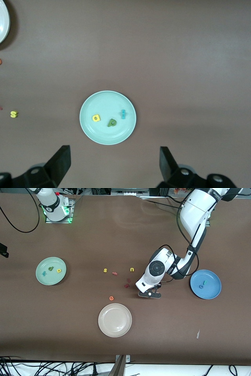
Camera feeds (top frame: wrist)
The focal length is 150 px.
How close are the fingertips to the green plate @ (89, 129), distance-wise? [cm] Format: JSON Answer: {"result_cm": 41.7}
